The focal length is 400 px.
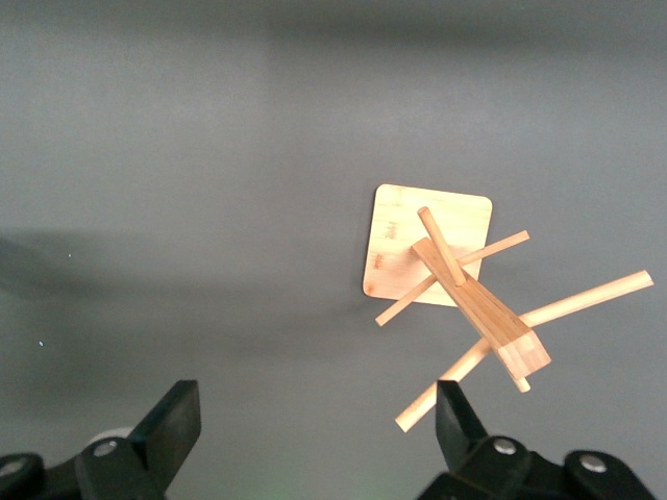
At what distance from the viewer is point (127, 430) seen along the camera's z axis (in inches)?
25.19

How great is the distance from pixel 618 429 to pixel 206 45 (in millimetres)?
827

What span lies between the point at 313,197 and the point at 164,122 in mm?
226

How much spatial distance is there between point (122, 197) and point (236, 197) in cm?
16.2

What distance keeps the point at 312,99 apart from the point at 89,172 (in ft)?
1.077

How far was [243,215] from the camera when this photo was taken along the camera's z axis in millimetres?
569

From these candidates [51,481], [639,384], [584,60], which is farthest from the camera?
[639,384]

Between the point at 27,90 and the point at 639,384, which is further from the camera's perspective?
the point at 639,384

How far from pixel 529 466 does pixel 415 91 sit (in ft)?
1.675

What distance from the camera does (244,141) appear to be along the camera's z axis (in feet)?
1.798

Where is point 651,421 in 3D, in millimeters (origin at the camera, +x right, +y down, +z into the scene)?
(489, 264, 620)

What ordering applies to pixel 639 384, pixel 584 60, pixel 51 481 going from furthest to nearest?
1. pixel 639 384
2. pixel 584 60
3. pixel 51 481

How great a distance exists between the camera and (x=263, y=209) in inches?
22.31

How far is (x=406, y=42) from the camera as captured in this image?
51.9cm

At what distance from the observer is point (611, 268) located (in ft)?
1.885

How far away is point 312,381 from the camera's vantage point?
24.35 inches

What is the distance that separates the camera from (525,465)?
9.8cm

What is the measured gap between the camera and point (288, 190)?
561 millimetres

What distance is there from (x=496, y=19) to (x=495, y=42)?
27 millimetres

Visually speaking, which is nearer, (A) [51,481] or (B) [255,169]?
(A) [51,481]

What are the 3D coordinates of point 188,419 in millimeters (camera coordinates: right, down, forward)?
(-52, 59, 141)

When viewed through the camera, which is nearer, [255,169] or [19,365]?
[255,169]

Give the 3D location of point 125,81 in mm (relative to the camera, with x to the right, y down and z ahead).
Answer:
(-283, -228, 535)
